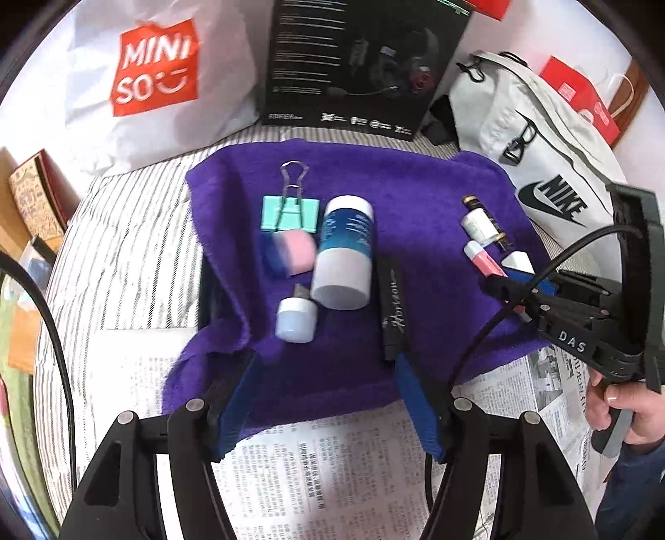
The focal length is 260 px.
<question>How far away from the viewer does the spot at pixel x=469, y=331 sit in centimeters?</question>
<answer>18.4</answer>
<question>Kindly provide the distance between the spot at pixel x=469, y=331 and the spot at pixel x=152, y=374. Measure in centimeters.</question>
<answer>23.8</answer>
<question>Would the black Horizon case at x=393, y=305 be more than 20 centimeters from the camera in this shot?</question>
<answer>no</answer>
